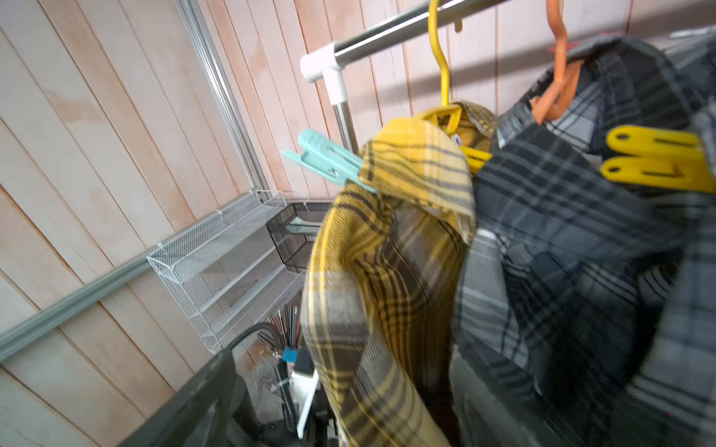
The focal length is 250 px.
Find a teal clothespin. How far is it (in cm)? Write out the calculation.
Pixel: (325, 162)
Opposite edges: (324, 178), (341, 147)
Size in pixels = sqrt((341 - 324)^2 + (178 - 147)^2) = 35 px
Actual size ≈ 2.4 cm
Depth = focal length * actual size / size in pixels = 250 * 2.4 / 35 = 17.1 cm
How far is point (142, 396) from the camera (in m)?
0.59
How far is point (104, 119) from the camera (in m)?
0.53
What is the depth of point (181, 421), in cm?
6.5
